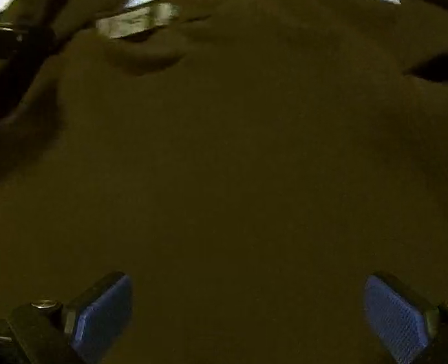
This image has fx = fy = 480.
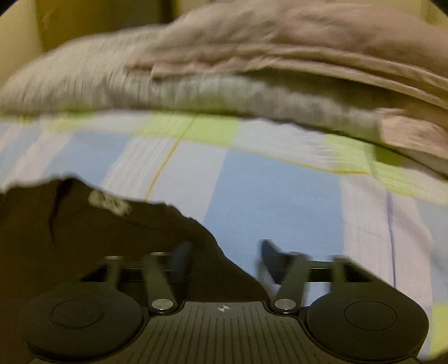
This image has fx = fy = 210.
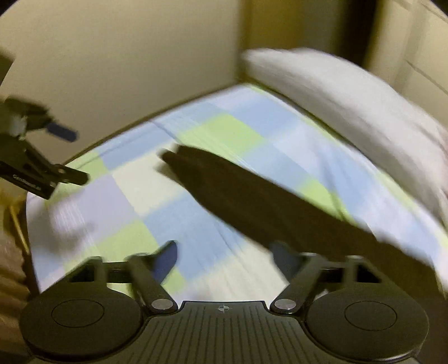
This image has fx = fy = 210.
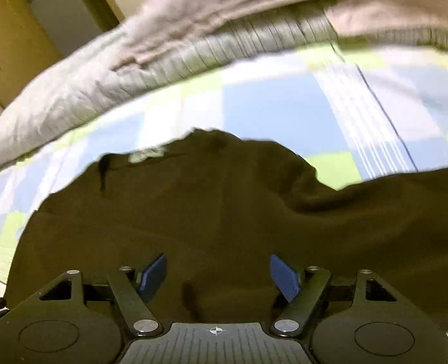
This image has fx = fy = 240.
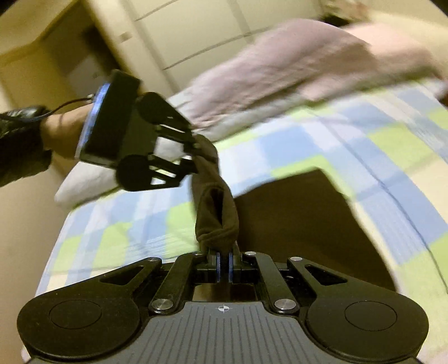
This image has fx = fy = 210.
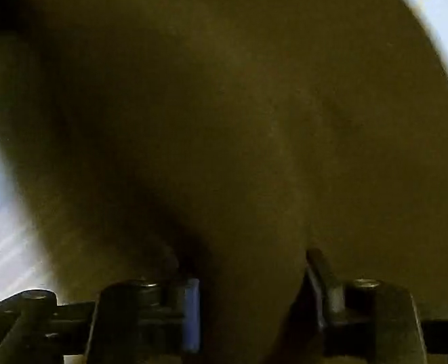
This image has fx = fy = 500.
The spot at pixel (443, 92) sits 27.6 cm from the camera.
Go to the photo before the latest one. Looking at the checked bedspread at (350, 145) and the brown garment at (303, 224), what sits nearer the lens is the brown garment.
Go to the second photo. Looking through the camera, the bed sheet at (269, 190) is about 19.4 cm away.
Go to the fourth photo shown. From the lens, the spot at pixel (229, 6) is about 35.1 cm away.
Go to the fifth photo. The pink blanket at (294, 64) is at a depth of 54.4 cm.
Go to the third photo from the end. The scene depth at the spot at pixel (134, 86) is 42.3 cm.
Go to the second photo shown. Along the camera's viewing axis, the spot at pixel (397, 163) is 21.2 cm out.
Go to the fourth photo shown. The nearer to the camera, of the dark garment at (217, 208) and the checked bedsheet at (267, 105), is the dark garment.
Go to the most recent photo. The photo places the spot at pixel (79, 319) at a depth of 9.0 cm.
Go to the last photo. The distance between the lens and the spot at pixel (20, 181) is 18.3 cm.
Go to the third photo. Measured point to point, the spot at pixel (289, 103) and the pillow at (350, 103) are 17.4 cm apart.
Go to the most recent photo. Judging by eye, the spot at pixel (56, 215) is 17.7 cm from the camera.
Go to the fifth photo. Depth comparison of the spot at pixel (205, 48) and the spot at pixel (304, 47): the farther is the spot at pixel (205, 48).
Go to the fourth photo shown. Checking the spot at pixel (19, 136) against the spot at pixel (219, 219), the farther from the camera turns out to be the spot at pixel (19, 136).
